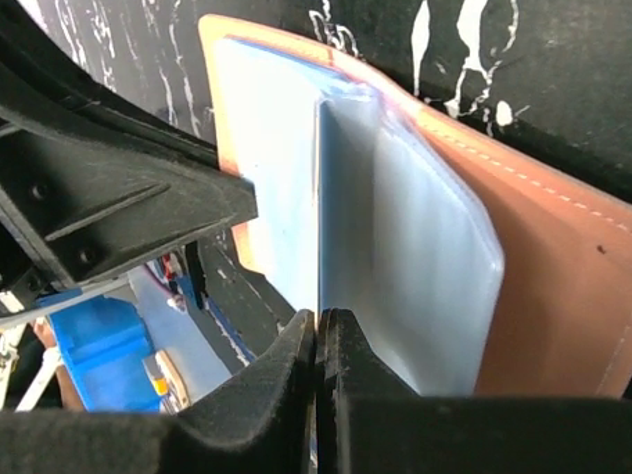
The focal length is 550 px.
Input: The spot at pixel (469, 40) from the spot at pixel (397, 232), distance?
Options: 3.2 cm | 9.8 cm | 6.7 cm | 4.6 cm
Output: 4.6 cm
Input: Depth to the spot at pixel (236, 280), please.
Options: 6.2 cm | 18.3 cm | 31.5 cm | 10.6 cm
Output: 31.5 cm
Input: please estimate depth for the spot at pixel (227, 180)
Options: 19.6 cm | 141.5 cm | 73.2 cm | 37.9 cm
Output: 19.6 cm
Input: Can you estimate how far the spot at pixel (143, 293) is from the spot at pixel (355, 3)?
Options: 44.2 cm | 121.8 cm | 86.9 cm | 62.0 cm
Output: 62.0 cm
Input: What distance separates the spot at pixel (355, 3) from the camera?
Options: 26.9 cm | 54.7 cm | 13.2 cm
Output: 13.2 cm
